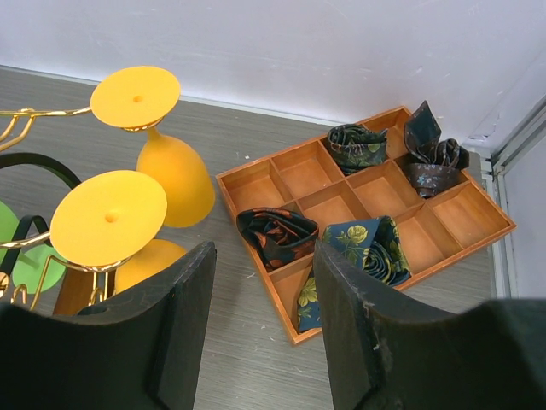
[INFO] the spot at pixel <448, 78> distance to camera: 0.51 meters
[INFO] larger camera distance the spot at pixel <491, 205> or the spot at pixel <116, 260>: the spot at pixel <491, 205>
[INFO] distance from camera to the spot at pixel <218, 293>: 0.46 meters
[INFO] 3D dist the spot at pixel <432, 236> to the spot at pixel <255, 13>: 0.42 meters
[INFO] range the spot at pixel <218, 293> to the spot at pixel <290, 277>: 0.10 meters
[INFO] depth reading for the spot at pixel <290, 277>: 0.45 meters
[INFO] lens-to-spot at pixel <432, 236> distance: 0.49 meters
